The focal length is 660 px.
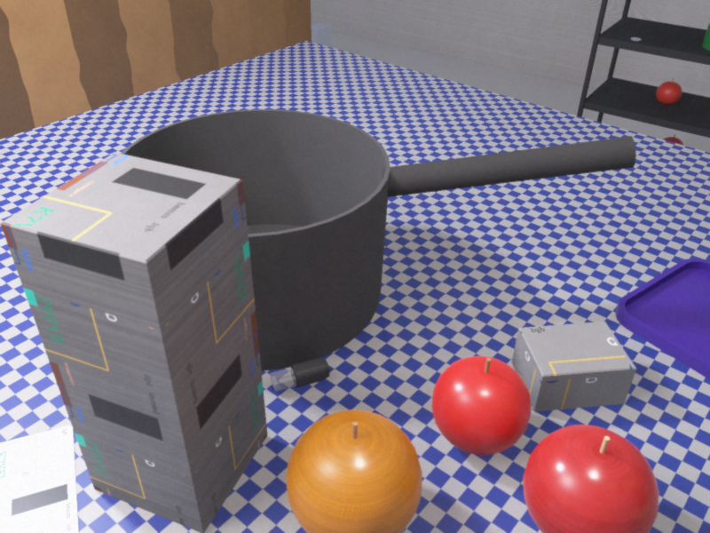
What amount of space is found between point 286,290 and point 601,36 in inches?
56.76

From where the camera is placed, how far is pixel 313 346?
466mm

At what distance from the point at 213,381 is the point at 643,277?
1.301ft

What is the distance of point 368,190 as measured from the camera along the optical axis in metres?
0.54

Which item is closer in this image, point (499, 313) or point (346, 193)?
point (499, 313)

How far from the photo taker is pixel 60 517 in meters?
0.37

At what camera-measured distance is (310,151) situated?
0.57 metres

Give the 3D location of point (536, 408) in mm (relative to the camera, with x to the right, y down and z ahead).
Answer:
(120, 94, 433)

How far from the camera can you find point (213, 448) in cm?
34.7

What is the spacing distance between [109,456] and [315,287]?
0.526 ft

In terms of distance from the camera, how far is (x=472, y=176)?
1.505 ft

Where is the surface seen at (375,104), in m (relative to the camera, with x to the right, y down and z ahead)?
(0.028, -0.216, 0.873)

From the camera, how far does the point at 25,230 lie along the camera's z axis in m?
0.27

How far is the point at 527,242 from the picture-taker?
0.60 meters

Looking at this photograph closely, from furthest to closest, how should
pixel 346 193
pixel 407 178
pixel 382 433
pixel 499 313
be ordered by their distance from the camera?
pixel 346 193
pixel 499 313
pixel 407 178
pixel 382 433

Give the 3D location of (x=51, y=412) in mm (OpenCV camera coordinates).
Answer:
(-199, 96, 431)

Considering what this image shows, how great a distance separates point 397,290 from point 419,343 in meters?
0.07

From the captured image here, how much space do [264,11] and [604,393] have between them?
80.1cm

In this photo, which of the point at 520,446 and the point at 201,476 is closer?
the point at 201,476

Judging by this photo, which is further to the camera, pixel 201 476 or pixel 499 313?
pixel 499 313

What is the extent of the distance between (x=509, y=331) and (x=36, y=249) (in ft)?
1.13

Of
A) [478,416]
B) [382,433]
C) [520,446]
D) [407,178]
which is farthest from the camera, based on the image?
[407,178]

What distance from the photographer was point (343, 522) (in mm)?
317
